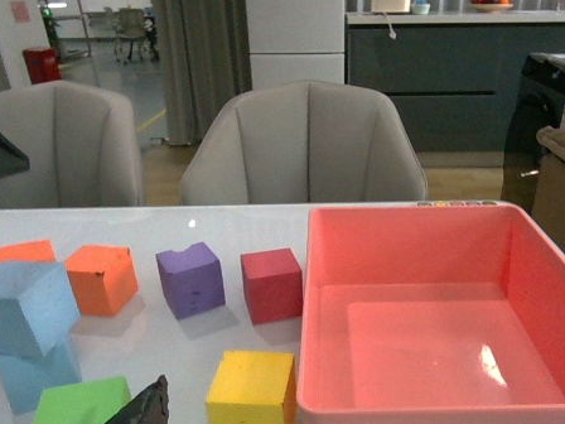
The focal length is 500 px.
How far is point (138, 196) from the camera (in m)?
0.974
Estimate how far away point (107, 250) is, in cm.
59.4
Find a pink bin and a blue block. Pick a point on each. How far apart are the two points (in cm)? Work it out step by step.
Pink bin: pixel (455, 333), depth ≈ 53.9 cm
Blue block: pixel (20, 311), depth ≈ 39.0 cm
Gap across the image ≈ 38.3 cm
Depth gap = 53.9 - 39.0 = 14.9 cm
Straight-line distance = sqrt(gap across the image^2 + depth gap^2) = sqrt(38.3^2 + 14.9^2) = 41.1 cm
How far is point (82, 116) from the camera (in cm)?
103.0
